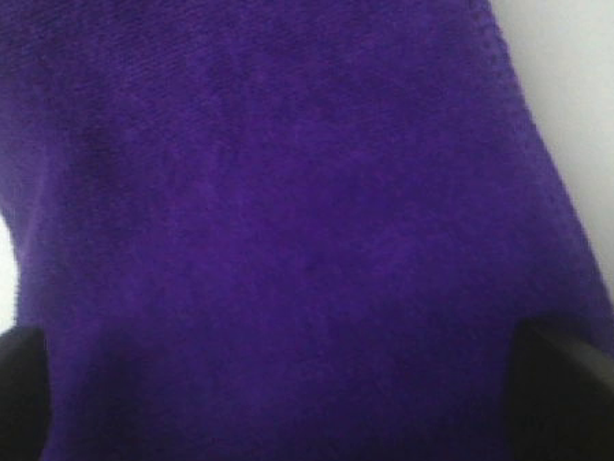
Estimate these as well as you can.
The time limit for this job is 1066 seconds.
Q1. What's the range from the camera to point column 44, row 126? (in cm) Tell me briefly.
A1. Point column 44, row 126 lies at roughly 13.1 centimetres from the camera.

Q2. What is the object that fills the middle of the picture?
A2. It is a piece of soft purple cloth with a stitched edge, like a small towel.

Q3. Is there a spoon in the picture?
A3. No, there is no spoon in the picture.

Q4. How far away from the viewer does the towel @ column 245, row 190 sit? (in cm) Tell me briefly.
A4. The towel @ column 245, row 190 has a depth from the camera of 13.1 centimetres.

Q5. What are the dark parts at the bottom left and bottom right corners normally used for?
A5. They look like gripper fingers, which are normally used for grasping and holding things.

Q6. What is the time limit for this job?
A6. The time limit for this job is 1066 seconds.

